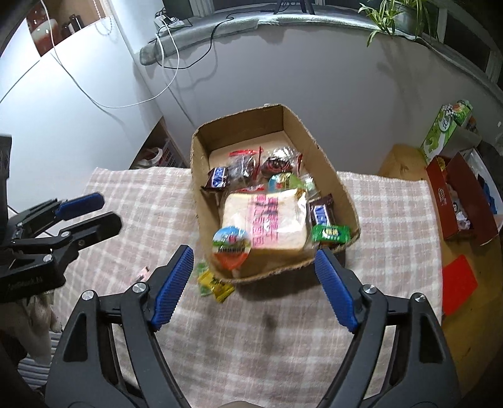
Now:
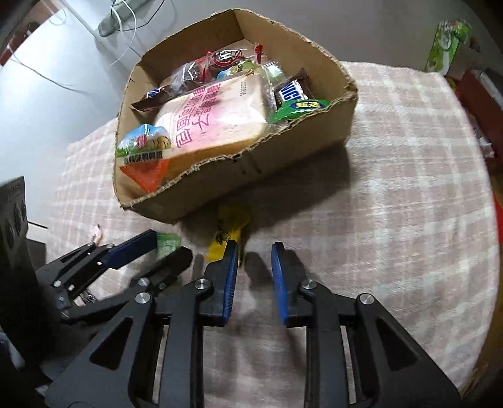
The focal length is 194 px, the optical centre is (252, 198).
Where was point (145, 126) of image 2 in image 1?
[233, 227]
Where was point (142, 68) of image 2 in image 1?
[198, 139]
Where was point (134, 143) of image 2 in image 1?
[226, 239]
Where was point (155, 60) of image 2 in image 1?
[208, 133]
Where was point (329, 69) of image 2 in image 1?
[348, 209]
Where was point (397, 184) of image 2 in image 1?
[371, 273]
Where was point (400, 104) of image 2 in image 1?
[387, 216]
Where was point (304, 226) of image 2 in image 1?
[315, 294]
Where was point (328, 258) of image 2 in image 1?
[326, 312]
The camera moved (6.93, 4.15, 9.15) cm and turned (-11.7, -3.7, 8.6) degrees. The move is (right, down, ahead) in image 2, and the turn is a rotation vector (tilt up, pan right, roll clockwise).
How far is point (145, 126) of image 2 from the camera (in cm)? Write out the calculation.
In image 1: (233, 227)
Lens distortion: too large to triangulate
Estimated depth ~ 11.5 cm
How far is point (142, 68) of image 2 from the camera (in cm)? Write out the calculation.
In image 1: (198, 139)
Lens distortion: too large to triangulate
Estimated depth ~ 20.4 cm
